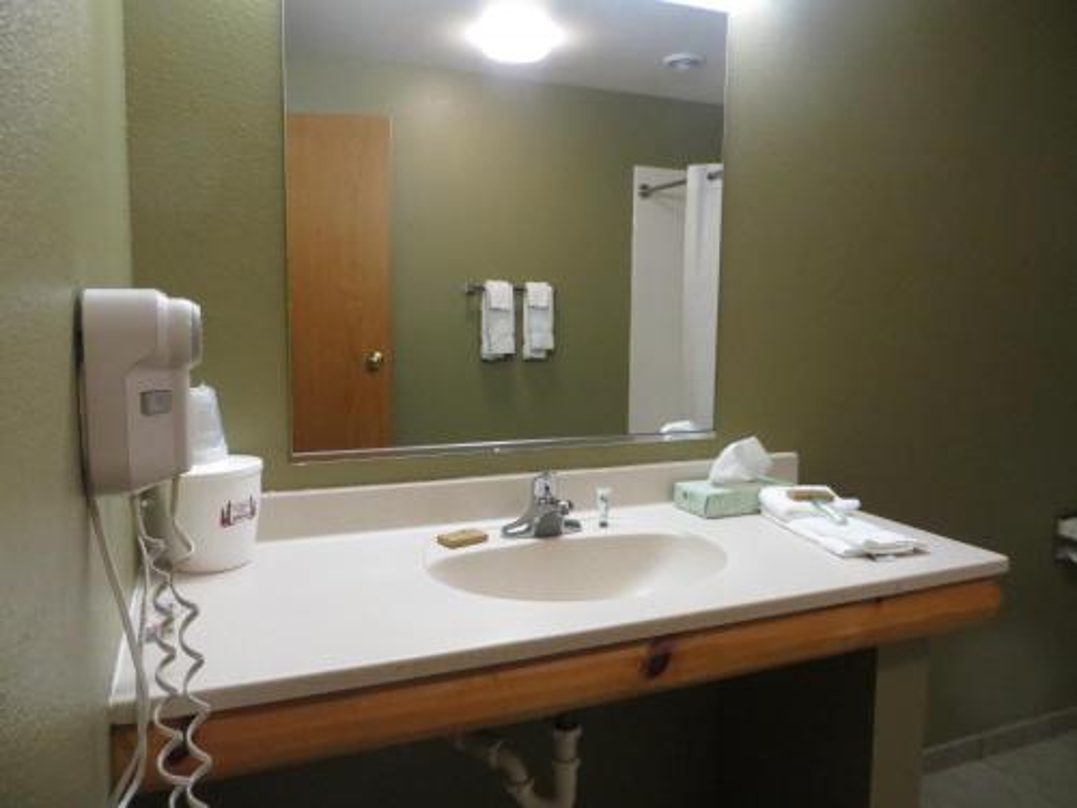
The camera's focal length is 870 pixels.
What size is the wall-mounted hair dryer near (136,386) along its longest edge?
(A) 0.10 metres (B) 0.20 metres
B
Estimate depth: the green tissue box.
(A) 1.01 metres (B) 1.61 metres
B
Which would the camera see as farther away: the white tissue or the wall-mounted hair dryer near (136,386)?
(A) the wall-mounted hair dryer (B) the white tissue
B
What's the minimum gripper opening that fits around the wall-mounted hair dryer near (136,386)?
(A) 0.38 metres (B) 0.16 metres (C) 0.10 metres (D) 0.25 metres
C
